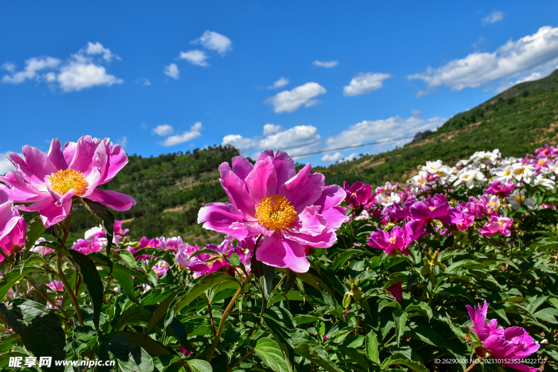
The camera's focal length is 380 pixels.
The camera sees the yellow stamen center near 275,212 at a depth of 13.9 inches.
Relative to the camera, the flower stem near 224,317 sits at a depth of 13.2 inches.
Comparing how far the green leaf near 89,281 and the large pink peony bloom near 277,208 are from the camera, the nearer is the green leaf.
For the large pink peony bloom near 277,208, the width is 4.5 inches.
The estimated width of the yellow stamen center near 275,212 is 1.5 inches.
